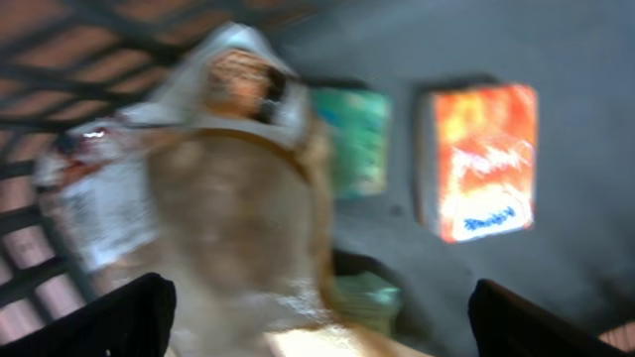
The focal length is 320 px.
Give the distance from the end effector fingertips to the orange snack bag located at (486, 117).
0.121 m
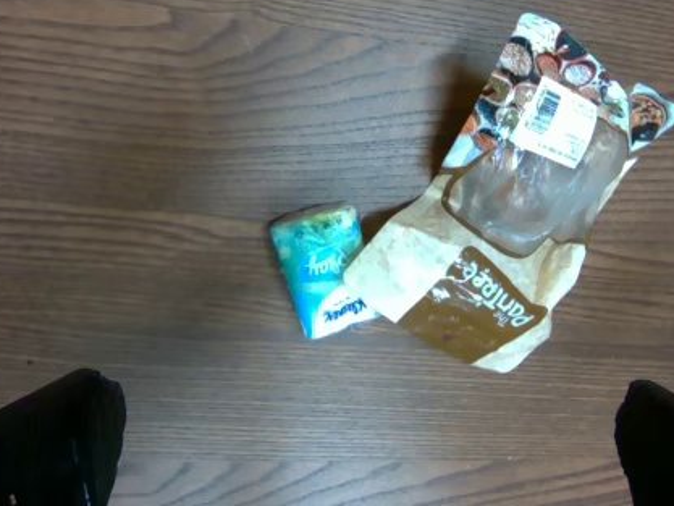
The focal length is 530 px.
Give the distance from the end effector fingertips to the packet located at (466, 269).
0.218 m
